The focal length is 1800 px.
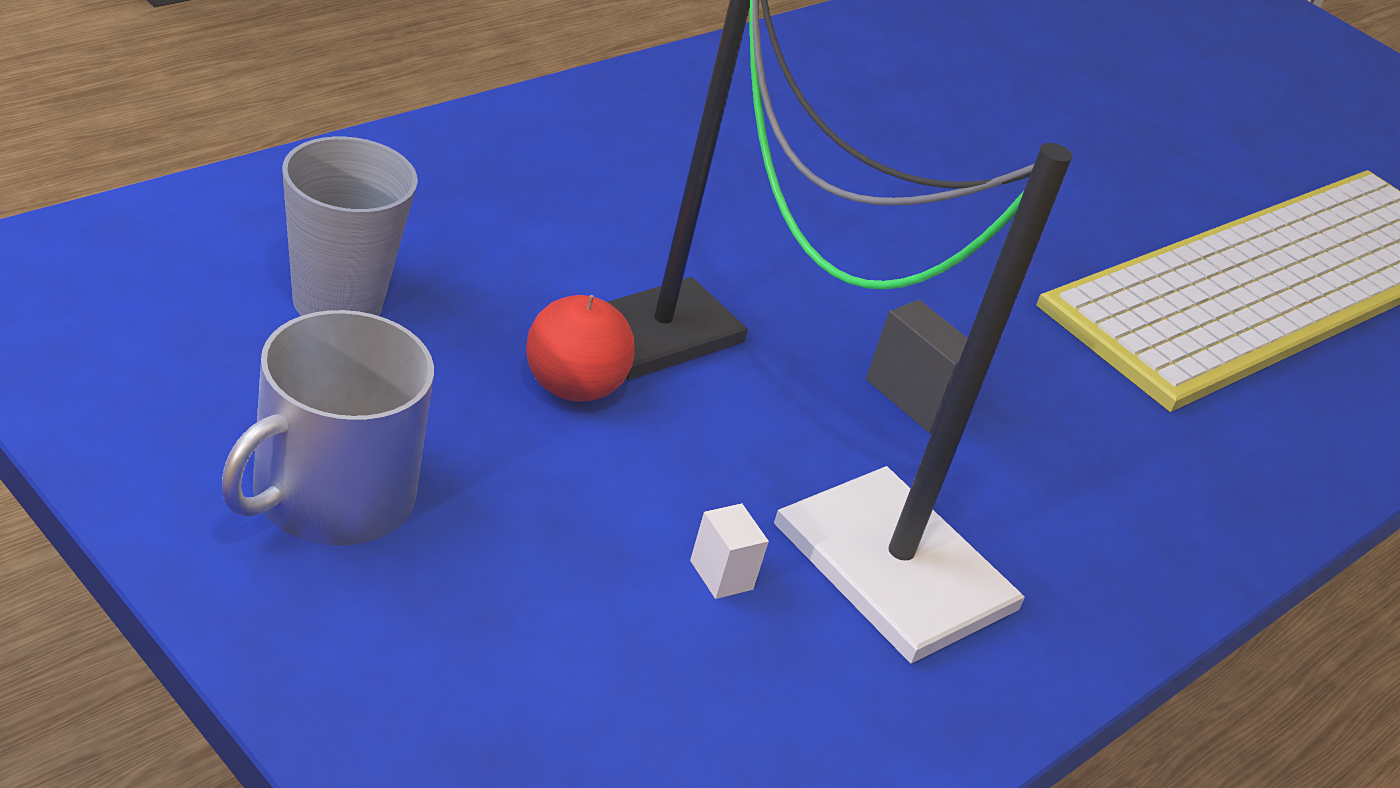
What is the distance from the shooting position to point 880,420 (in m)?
1.172

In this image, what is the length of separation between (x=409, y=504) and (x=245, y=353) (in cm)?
16.6

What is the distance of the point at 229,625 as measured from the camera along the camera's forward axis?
930 millimetres

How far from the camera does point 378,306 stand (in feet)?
3.728

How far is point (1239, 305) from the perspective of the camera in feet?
4.387

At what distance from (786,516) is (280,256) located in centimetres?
38.0

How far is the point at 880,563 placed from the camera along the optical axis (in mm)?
1045

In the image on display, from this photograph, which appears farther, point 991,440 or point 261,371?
point 991,440

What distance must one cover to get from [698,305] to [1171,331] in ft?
1.152

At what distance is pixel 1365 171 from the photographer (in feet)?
5.088

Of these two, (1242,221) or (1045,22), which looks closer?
(1242,221)

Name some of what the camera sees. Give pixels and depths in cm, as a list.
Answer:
- cup [339,238]: 107.4 cm
- box [916,361]: 116.0 cm

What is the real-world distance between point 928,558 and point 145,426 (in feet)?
1.504

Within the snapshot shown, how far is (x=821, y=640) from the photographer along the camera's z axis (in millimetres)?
1009

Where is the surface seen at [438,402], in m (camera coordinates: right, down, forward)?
(-0.159, 0.005, 1.096)

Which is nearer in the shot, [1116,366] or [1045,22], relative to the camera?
[1116,366]

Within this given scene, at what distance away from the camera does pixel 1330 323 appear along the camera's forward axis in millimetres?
1350

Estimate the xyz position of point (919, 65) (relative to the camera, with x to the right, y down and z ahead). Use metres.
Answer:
(0.190, -0.285, 1.562)
